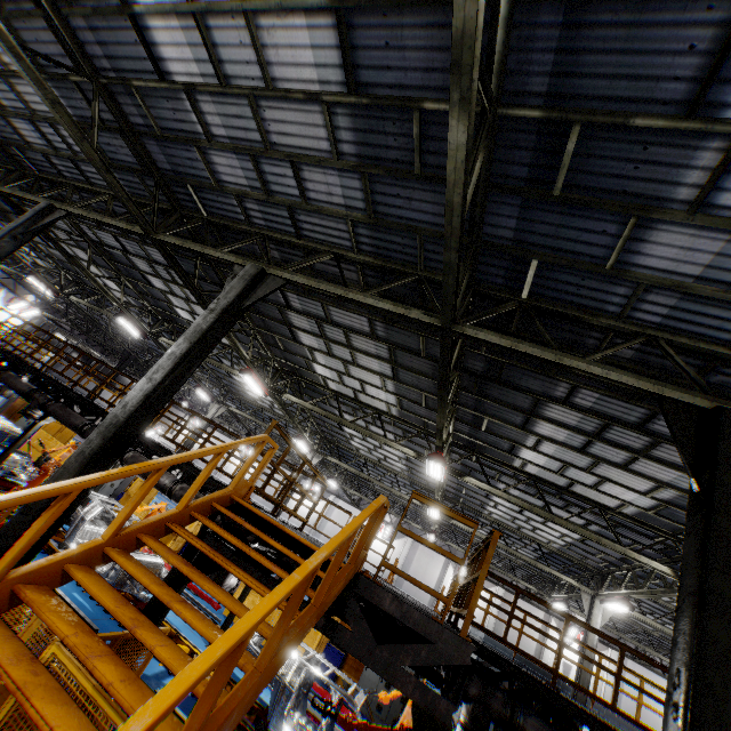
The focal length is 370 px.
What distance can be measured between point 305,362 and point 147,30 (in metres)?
9.53

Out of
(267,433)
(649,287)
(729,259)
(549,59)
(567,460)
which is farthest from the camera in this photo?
(567,460)

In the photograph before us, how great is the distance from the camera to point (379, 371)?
37.3ft

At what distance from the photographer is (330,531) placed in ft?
109

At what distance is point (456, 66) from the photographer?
10.3 ft

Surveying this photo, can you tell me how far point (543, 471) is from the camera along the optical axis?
11336 mm

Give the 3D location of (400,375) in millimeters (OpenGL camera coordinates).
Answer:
(1037, -289, -10875)

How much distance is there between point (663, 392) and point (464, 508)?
16294mm

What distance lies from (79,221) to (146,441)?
8.93m

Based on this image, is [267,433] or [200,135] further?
[200,135]

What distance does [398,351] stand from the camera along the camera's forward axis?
32.2ft

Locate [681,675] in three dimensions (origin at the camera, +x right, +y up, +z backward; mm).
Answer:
(3011, -2956, -3484)

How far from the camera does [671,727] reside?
337 centimetres

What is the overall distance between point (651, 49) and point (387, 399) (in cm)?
1046

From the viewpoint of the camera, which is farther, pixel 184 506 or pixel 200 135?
pixel 200 135

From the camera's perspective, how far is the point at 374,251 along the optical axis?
7.21 m

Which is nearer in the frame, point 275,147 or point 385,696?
point 275,147

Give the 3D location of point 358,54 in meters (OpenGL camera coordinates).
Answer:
(-0.09, 3.86, -4.53)

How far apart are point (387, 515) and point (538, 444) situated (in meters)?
26.1

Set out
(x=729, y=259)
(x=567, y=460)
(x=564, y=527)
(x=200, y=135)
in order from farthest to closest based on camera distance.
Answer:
(x=564, y=527) > (x=567, y=460) > (x=200, y=135) > (x=729, y=259)

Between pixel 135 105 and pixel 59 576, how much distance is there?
8209 mm

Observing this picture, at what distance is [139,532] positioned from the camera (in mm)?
4129

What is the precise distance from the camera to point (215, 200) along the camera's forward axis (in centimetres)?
841
